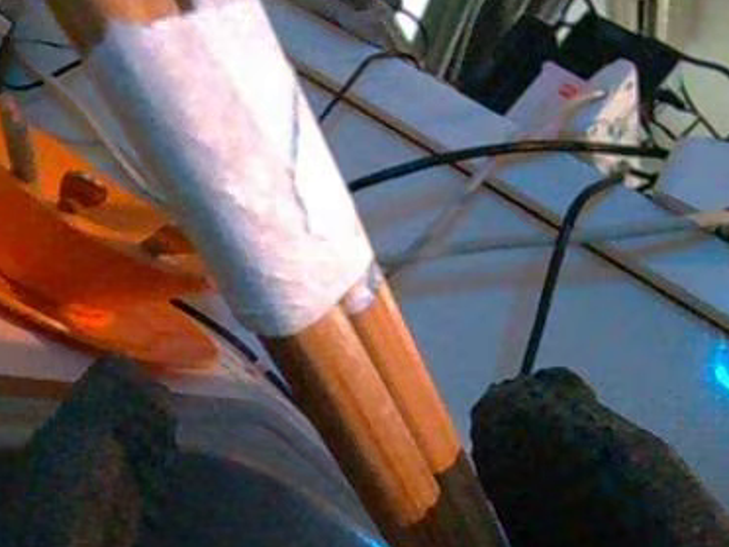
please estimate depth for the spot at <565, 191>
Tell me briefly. Relative to the camera, the spot at <565, 191> sits at a depth of 0.500 m.
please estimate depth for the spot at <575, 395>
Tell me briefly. Relative to the camera, the spot at <575, 395> sits at a depth of 0.092 m.
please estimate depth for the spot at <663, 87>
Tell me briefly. Relative to the camera, the spot at <663, 87> sits at a depth of 0.566 m.
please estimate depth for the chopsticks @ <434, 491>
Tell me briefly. Relative to the camera, the chopsticks @ <434, 491> sits at a depth of 0.081 m.
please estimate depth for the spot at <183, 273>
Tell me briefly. Relative to the camera, the spot at <183, 273> sits at a depth of 0.387 m.
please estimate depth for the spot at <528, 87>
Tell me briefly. Relative to the camera, the spot at <528, 87> sits at a depth of 0.601 m.
